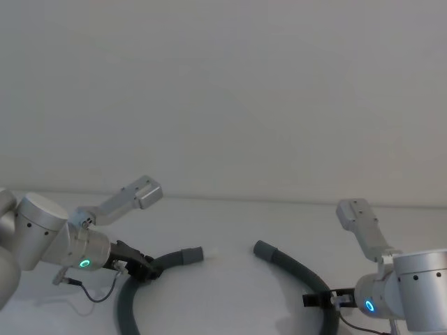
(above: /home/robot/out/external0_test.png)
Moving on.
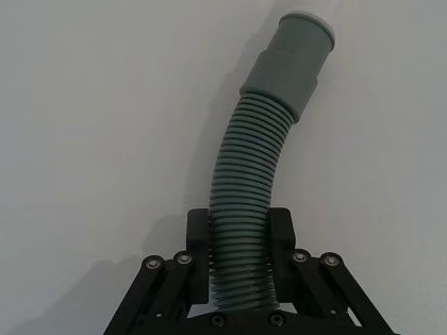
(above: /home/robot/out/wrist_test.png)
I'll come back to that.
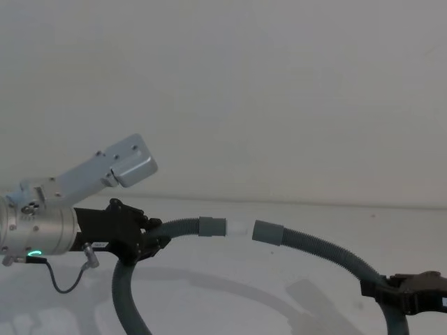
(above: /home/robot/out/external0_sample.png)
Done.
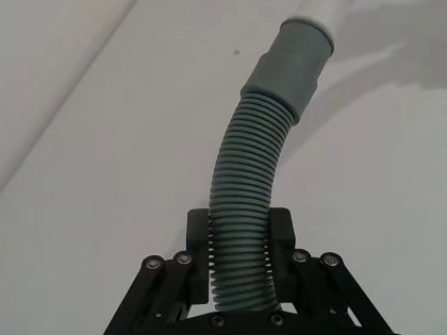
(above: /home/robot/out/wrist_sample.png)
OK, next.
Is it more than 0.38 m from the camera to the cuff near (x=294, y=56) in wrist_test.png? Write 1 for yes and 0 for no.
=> 0
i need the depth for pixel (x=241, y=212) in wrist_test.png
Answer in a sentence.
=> I'd estimate 0.152 m.
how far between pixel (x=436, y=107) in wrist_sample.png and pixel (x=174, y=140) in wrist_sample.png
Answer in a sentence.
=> The distance is about 0.213 m.
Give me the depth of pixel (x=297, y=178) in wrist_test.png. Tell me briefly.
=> Around 0.158 m.
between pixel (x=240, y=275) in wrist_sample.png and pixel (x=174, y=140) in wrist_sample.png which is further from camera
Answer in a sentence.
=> That's pixel (x=174, y=140) in wrist_sample.png.
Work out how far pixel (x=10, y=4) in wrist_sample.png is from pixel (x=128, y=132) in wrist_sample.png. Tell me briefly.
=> Roughly 0.143 m in a straight line.
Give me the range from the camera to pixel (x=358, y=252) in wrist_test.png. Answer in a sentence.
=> It's 0.156 m away.
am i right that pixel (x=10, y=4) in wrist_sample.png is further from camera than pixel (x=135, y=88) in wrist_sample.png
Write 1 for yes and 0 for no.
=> 0
